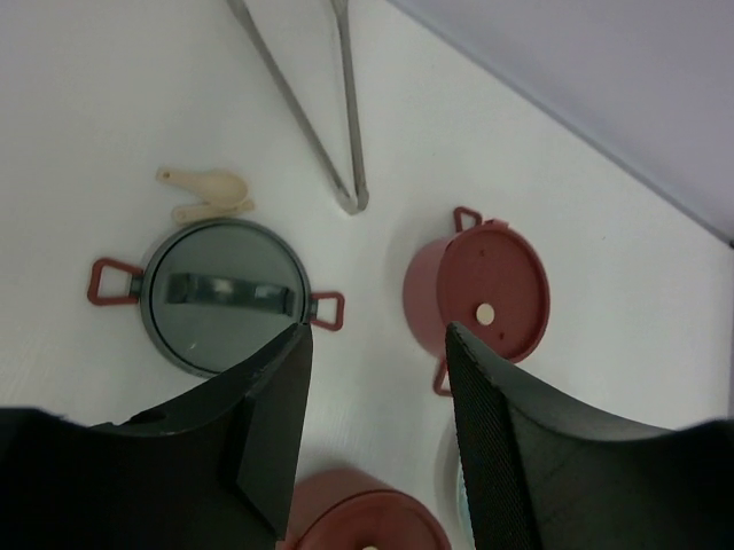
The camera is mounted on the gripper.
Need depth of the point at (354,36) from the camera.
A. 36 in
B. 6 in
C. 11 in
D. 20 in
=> D
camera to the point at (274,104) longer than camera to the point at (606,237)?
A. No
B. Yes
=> A
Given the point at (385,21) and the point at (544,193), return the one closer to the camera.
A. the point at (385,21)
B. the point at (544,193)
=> A
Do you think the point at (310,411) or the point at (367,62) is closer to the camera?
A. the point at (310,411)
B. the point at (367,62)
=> A
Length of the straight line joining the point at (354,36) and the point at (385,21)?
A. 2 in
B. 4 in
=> A
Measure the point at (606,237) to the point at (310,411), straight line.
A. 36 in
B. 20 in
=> B
